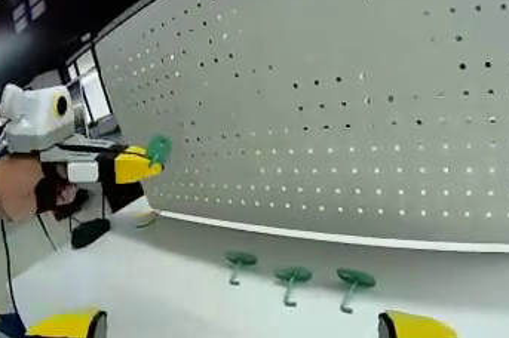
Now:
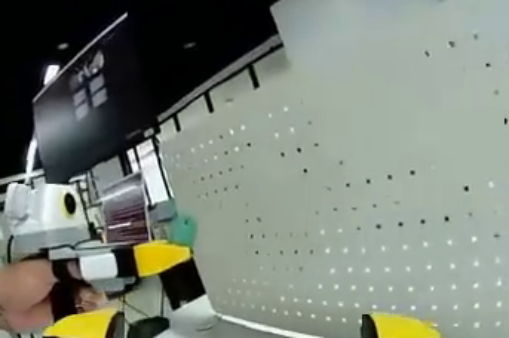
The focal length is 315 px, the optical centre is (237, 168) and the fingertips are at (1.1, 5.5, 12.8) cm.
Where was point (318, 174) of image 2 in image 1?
[251, 78]
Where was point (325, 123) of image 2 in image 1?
[256, 24]
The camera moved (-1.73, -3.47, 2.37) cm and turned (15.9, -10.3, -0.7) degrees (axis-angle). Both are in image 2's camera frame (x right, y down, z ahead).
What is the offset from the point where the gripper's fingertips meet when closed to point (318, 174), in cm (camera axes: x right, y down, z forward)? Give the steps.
In image 1: (251, 78)
Lens distortion: too large to triangulate
Estimated depth ~ 35.5 cm
Right of the camera ~ 9.4 cm
Down from the camera ~ 0.6 cm
Offset = (right, down, depth) - fingertips = (9.4, 0.6, 35.5) - (1.1, 5.5, 12.8) = (8.3, -4.9, 22.7) cm
Is that point where the fingertips would close? no
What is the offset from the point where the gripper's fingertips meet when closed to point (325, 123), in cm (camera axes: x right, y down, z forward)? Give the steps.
In image 1: (256, 24)
Lens distortion: too large to triangulate
Estimated depth ~ 33.4 cm
Right of the camera ~ 9.7 cm
Down from the camera ~ -5.0 cm
Offset = (right, down, depth) - fingertips = (9.7, -5.0, 33.4) - (1.1, 5.5, 12.8) = (8.6, -10.5, 20.6) cm
Is that point where the fingertips would close? no
